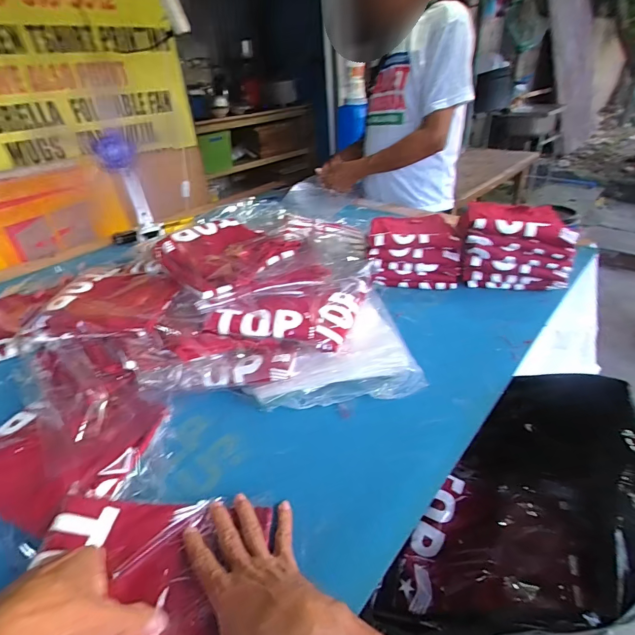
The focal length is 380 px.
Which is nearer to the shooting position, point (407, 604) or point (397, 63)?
point (407, 604)

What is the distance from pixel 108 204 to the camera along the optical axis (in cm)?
130.2

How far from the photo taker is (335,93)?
215.2 cm

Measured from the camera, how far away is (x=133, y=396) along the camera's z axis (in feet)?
1.80

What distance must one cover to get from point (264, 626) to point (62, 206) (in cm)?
135.0

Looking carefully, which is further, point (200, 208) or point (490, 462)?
point (200, 208)

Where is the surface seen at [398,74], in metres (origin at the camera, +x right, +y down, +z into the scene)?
(0.242, -0.726, 1.148)

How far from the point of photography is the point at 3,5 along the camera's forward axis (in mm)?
1025

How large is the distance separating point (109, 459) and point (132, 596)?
187mm

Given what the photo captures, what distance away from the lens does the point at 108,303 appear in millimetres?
668

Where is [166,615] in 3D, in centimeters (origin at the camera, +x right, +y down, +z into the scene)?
(-13.8, 27.2, 35.1)

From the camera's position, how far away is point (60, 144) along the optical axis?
1.19 m

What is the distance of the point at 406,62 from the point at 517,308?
832 mm

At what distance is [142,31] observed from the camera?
126.8cm

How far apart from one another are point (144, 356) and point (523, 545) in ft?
1.98

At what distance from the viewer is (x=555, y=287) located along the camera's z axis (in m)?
0.77

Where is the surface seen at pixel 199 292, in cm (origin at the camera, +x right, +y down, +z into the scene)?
(-19.4, -4.1, 63.1)

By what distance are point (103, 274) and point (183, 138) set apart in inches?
35.25

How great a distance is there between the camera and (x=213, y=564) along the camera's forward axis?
0.37 metres

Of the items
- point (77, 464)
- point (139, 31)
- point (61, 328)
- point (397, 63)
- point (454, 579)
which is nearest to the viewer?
point (77, 464)

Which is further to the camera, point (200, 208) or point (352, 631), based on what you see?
point (200, 208)

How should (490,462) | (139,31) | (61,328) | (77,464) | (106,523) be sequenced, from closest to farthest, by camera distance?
1. (106,523)
2. (77,464)
3. (61,328)
4. (490,462)
5. (139,31)

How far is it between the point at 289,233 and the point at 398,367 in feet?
1.65
